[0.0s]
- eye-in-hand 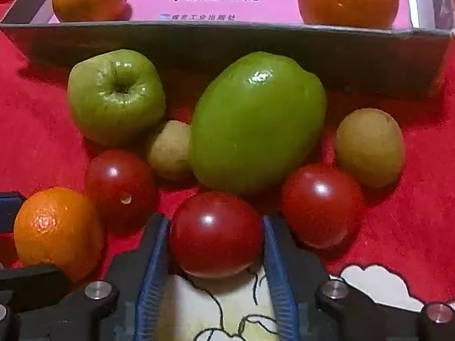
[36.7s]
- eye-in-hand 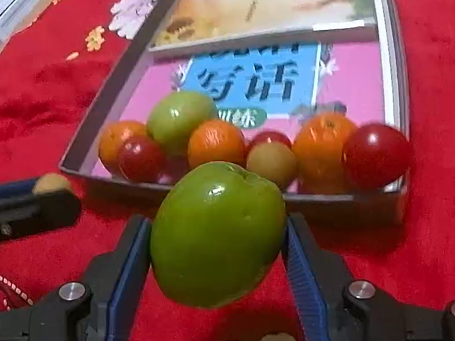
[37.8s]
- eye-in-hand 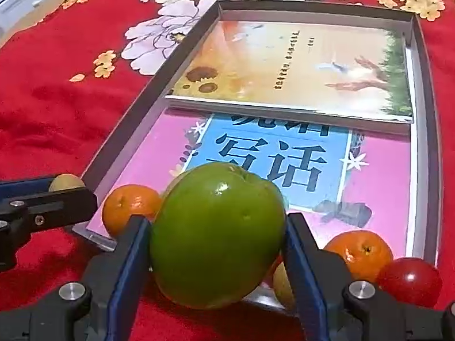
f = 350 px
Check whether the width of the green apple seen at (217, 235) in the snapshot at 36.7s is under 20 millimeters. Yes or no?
no

